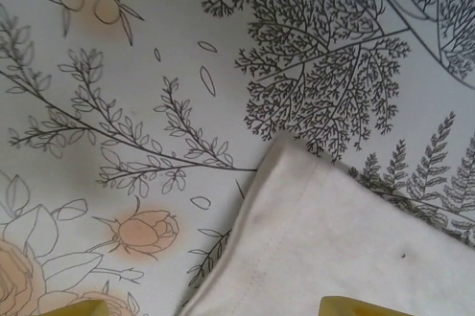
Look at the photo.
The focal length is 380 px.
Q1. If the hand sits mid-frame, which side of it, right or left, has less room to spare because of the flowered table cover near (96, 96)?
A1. Left.

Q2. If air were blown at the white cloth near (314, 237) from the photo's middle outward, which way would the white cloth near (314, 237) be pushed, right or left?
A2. Right.

